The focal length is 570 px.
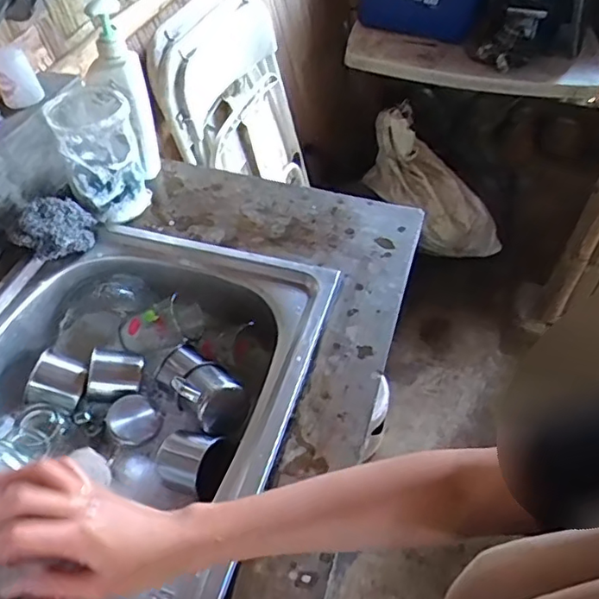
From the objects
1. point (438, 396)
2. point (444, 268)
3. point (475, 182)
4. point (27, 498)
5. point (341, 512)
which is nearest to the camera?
point (27, 498)

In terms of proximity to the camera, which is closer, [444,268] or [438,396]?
[438,396]

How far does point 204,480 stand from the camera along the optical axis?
2.040 feet

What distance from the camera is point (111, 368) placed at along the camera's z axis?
0.707 meters

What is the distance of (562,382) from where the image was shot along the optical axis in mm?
1700

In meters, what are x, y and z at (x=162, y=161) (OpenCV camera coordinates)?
(-0.213, -0.214, 0.889)

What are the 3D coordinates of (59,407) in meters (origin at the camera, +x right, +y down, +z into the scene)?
(-0.290, 0.131, 0.690)

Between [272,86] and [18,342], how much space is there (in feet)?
2.768

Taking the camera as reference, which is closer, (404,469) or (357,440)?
(404,469)

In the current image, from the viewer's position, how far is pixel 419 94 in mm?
2016

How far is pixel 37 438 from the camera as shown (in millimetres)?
621

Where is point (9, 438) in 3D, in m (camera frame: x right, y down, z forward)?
(-0.311, 0.149, 0.613)

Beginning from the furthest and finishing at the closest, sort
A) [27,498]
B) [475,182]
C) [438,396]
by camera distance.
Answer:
[475,182] > [438,396] > [27,498]

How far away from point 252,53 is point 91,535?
46.99 inches

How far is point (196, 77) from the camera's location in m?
1.362

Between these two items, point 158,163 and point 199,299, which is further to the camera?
point 158,163

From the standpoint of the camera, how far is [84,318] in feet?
2.543

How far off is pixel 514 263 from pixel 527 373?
399 mm

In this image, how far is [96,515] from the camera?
1.205 feet

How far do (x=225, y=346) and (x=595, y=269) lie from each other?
1.166m

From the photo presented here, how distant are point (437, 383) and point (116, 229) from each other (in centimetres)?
113.7

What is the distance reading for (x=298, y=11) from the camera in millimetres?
1755

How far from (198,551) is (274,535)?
2.10 inches
